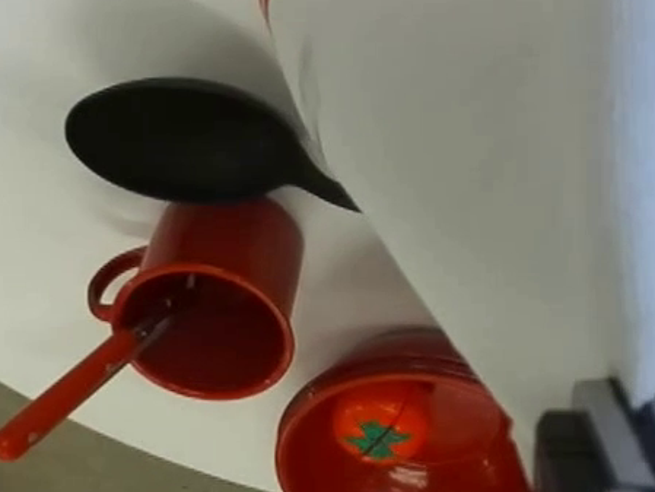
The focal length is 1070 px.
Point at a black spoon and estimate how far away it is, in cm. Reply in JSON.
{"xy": [180, 139], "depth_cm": 51.5}
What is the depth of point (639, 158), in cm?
15.2
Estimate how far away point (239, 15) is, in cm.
50.0
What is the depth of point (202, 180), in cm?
52.9
